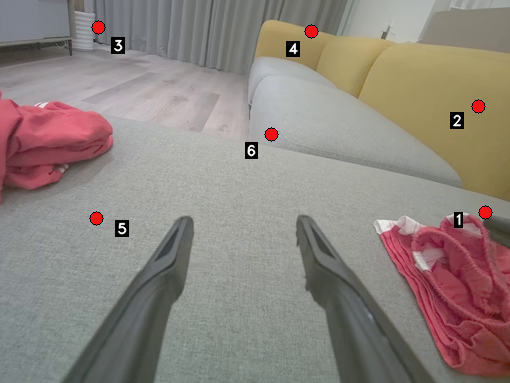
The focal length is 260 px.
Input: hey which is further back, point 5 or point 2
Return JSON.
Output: {"estimate": "point 2"}
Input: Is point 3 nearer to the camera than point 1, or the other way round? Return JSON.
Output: {"estimate": "point 1"}
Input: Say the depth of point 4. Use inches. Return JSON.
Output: {"estimate_in": 102}
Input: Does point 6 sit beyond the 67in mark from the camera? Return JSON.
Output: {"estimate": false}
